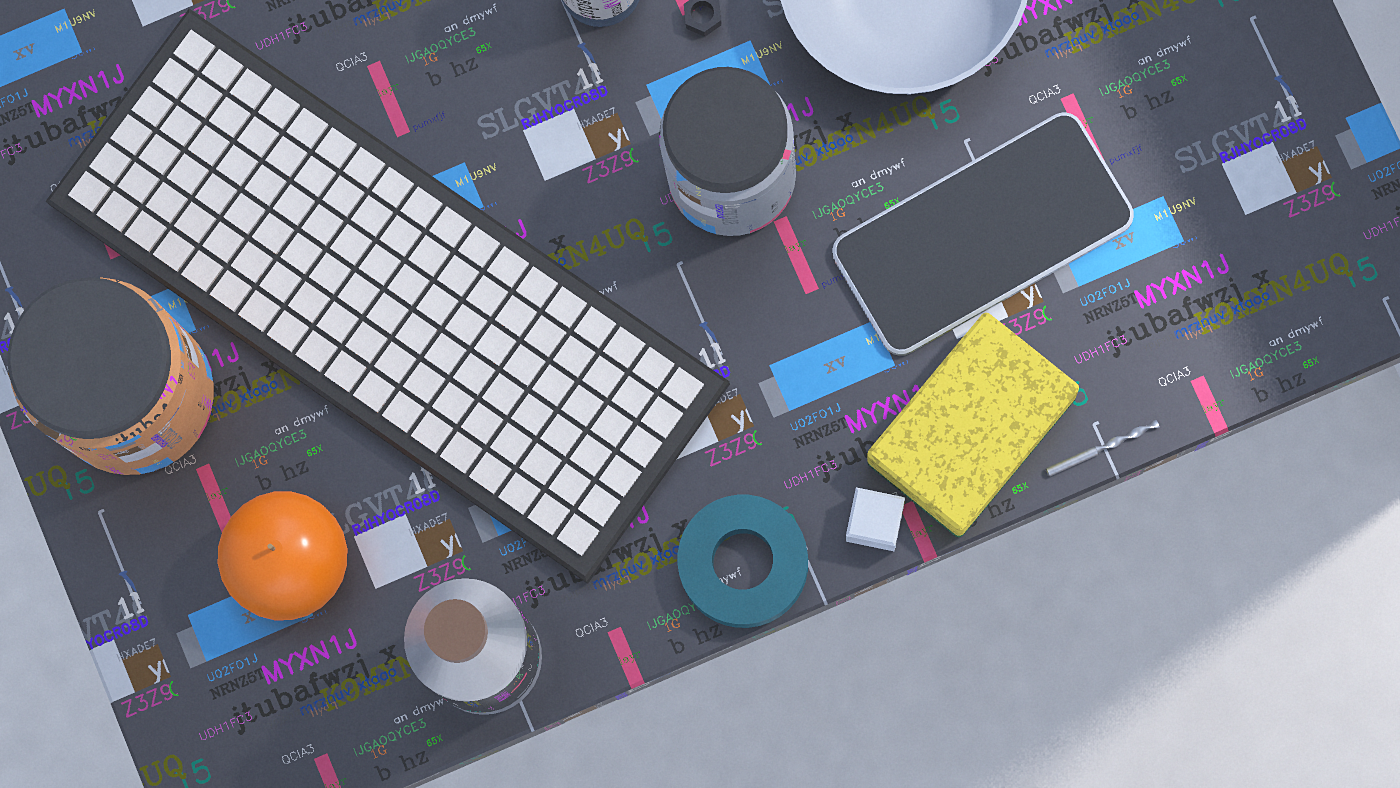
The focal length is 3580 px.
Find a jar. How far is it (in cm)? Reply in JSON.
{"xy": [728, 151], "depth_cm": 181.0}
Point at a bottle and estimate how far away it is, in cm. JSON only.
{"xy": [473, 646], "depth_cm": 174.0}
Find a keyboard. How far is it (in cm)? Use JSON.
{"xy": [389, 295], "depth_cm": 190.4}
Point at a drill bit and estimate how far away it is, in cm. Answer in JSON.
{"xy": [1097, 449], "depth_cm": 188.4}
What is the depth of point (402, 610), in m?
1.890
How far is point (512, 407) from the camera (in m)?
1.890
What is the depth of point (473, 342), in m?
1.898
